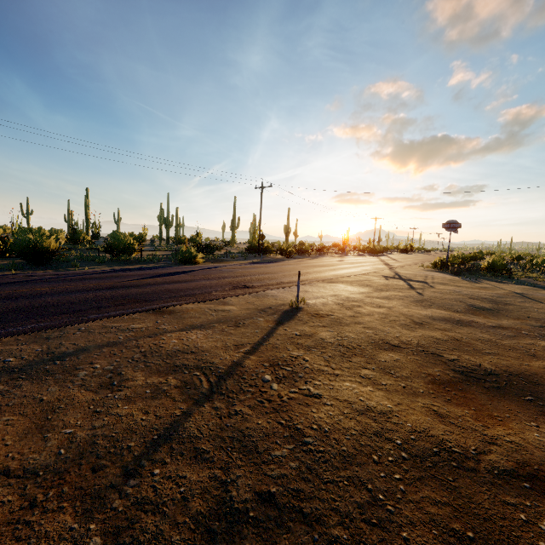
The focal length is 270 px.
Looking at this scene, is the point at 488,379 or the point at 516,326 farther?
the point at 516,326

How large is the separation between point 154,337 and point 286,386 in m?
2.80

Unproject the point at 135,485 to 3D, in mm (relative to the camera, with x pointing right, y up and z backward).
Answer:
(-1134, -1771, -2262)

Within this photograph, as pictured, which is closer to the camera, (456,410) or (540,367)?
(456,410)

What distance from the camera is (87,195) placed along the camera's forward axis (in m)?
38.1

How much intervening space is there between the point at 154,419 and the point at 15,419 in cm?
142

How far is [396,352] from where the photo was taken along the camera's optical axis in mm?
5578

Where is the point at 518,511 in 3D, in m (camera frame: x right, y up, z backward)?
(2.13, -2.07, -2.36)

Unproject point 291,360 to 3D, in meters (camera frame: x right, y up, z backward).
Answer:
(0.34, -1.54, -4.77)

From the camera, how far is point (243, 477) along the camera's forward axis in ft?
7.89

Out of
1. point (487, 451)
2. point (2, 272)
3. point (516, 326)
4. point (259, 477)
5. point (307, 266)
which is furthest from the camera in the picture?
point (307, 266)

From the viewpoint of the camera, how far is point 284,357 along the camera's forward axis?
4.89m

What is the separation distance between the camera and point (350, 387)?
404 centimetres

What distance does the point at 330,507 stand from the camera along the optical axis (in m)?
2.23

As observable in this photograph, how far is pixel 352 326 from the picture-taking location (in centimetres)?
698

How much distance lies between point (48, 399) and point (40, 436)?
664mm

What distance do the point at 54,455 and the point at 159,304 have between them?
5.13 metres

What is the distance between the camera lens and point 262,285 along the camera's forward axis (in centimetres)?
1138

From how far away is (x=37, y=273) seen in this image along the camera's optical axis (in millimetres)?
11539

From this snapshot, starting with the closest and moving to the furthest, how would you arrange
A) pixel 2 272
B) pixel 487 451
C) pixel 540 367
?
pixel 487 451 → pixel 540 367 → pixel 2 272

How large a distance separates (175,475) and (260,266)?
1679 centimetres

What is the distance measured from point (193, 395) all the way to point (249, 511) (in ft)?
5.62

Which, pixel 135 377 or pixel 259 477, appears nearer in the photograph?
pixel 259 477
